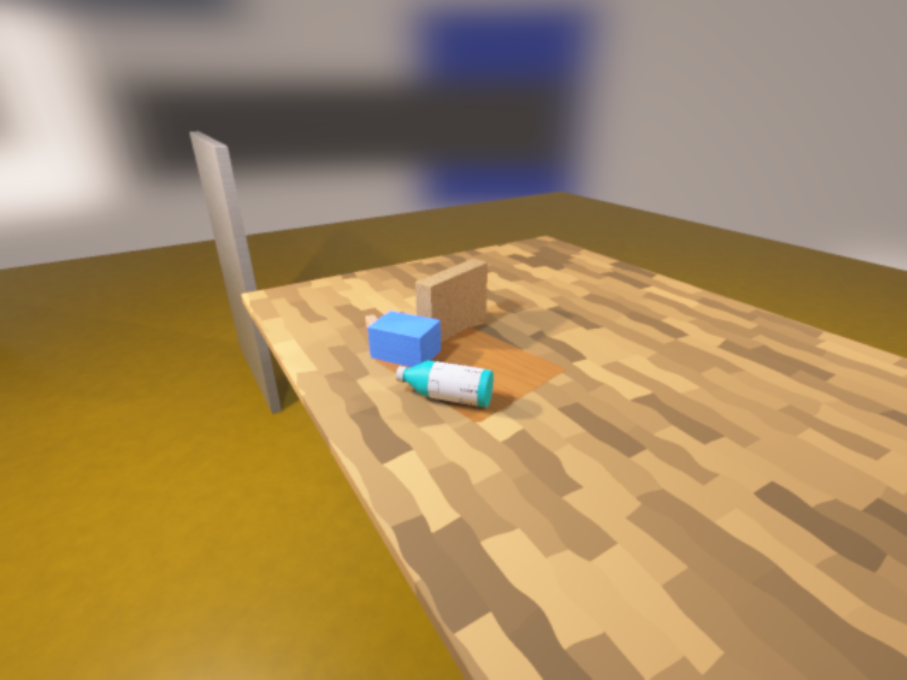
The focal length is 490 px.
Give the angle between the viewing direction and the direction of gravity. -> 63 degrees
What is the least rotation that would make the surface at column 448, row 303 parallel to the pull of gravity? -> 0 degrees
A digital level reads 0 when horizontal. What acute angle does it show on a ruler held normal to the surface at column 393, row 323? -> 89 degrees
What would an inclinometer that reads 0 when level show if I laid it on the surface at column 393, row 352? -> 90 degrees
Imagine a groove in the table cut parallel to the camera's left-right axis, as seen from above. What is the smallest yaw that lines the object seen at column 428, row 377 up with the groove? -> 18 degrees
